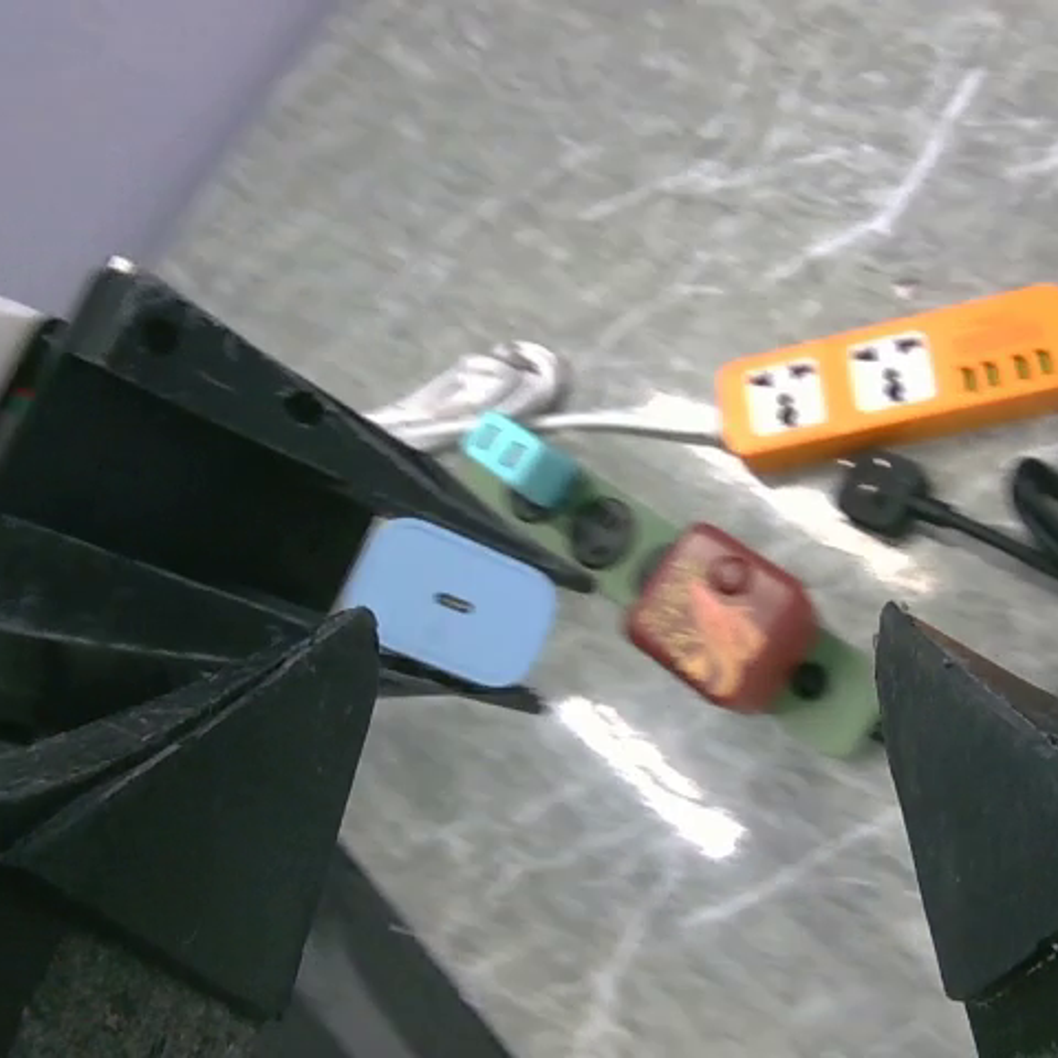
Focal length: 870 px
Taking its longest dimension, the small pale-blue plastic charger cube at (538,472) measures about 5.5 centimeters.
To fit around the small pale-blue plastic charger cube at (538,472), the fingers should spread 2.5 centimeters.
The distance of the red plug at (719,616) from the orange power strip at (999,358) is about 17.3 centimeters.
